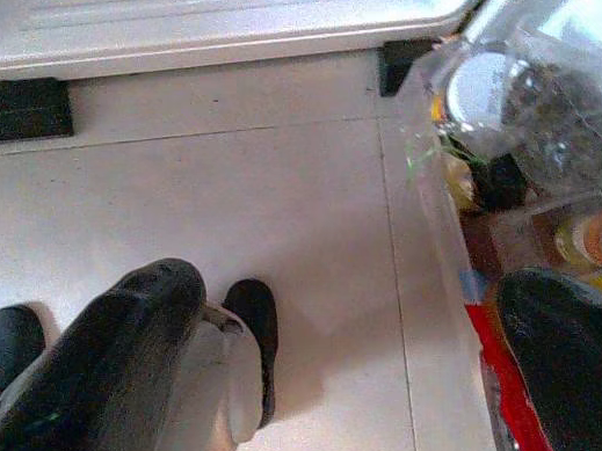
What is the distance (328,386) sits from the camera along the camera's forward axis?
63.5 cm

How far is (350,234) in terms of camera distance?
0.643m

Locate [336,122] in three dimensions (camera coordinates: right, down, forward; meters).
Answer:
(0.050, -0.141, 0.646)

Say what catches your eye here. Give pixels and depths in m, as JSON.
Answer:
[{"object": "floor", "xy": [289, 197], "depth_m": 0.643}]

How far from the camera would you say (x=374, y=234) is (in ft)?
2.113

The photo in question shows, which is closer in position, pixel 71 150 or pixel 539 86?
pixel 539 86

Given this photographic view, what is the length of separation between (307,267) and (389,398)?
213mm

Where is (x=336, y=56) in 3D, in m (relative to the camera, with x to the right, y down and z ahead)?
(0.050, -0.233, 0.648)

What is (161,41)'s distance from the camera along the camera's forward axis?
564 mm

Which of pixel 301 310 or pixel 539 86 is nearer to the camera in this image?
pixel 539 86

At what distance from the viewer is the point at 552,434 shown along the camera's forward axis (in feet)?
0.269

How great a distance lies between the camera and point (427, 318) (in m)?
0.641

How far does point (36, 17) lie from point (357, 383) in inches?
23.89

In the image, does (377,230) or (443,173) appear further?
(377,230)

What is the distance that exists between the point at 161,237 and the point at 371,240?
0.939ft

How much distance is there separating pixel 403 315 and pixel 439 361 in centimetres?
8.1

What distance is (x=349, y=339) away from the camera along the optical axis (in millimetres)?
639

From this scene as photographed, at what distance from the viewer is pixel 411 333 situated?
640 mm
